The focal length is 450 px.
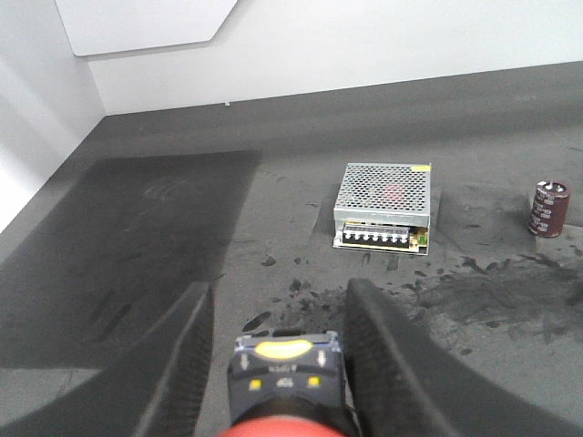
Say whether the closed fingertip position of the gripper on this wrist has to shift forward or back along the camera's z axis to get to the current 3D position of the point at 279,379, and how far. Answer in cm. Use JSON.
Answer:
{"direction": "back", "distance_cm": 2.2}

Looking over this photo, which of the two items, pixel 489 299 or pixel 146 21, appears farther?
pixel 146 21

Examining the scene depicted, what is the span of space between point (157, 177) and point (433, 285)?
434 millimetres

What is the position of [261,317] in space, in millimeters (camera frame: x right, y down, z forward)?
(-17, 109, 413)

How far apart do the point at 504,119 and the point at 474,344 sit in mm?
464

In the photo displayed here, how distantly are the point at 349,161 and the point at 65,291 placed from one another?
1.313ft

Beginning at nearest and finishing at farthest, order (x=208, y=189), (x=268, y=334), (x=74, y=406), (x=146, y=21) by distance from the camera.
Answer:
(x=74, y=406) < (x=268, y=334) < (x=208, y=189) < (x=146, y=21)

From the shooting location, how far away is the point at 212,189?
0.627 m

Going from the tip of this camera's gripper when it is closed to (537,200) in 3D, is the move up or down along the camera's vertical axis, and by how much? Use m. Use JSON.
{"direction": "up", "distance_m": 0.028}

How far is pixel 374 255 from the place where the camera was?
1.536 feet

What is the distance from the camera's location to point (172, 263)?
1.627ft

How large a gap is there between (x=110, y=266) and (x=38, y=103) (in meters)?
0.365

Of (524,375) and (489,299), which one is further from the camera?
(489,299)

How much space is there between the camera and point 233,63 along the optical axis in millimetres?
894

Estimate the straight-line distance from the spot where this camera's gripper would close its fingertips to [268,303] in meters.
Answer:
0.315

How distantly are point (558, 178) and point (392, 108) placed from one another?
12.50 inches

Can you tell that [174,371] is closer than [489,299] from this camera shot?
Yes

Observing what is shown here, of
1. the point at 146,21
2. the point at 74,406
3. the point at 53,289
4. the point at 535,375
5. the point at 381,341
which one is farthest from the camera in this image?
the point at 146,21

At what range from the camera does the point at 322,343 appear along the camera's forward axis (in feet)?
0.355

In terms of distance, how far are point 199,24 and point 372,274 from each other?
606mm

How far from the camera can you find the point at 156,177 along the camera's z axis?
0.682m

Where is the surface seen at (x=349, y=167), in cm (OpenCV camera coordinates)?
(8.5, -4.0, 55.5)

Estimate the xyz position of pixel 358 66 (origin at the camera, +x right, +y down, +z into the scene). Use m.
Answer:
(0.155, -0.265, 0.899)

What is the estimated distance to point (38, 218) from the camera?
2.022 ft

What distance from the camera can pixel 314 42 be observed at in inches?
34.38

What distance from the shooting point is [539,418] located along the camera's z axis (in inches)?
2.53

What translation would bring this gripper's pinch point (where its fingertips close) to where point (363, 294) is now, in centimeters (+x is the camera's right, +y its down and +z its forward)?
(1.9, -0.7, -1.3)
